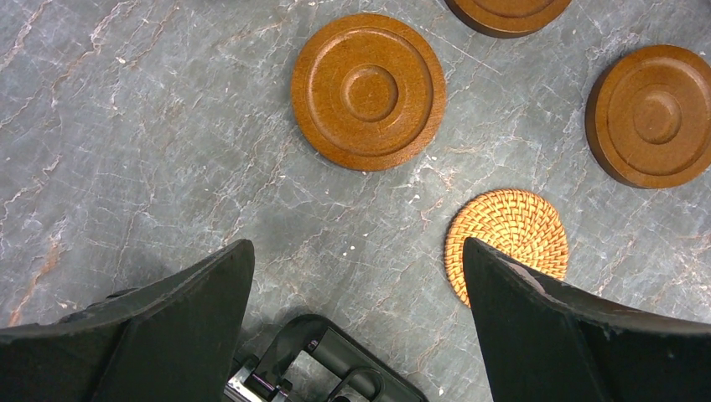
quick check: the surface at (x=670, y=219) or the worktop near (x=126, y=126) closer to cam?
The nearer one is the worktop near (x=126, y=126).
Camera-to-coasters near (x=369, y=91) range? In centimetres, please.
25.8 cm.
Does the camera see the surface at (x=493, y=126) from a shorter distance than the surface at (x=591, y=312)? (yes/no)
no
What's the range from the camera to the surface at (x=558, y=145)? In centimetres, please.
Estimated at 27.9 cm.
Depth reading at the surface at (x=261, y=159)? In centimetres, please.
26.0 cm or so.
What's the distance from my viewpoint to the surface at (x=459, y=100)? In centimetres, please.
Its depth is about 27.1 cm.
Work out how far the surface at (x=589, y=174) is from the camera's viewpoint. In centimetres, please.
Maybe 28.2 cm.
